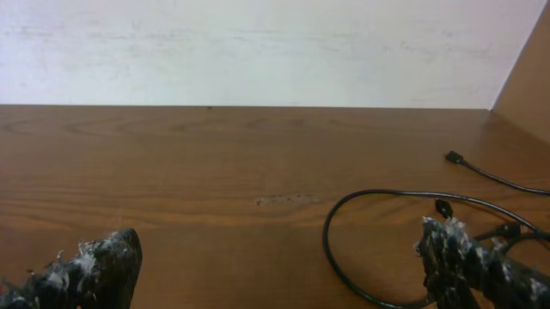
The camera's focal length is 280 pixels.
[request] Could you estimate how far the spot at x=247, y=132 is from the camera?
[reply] Around 0.512m
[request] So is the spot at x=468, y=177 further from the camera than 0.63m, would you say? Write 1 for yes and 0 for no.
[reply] 0
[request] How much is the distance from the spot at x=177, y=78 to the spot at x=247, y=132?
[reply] Around 0.201m
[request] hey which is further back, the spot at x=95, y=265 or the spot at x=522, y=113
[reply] The spot at x=522, y=113
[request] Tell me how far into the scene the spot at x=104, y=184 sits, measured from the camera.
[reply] Around 0.370m
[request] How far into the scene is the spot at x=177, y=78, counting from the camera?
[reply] Around 0.576m
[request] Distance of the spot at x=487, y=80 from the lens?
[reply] Around 0.611m
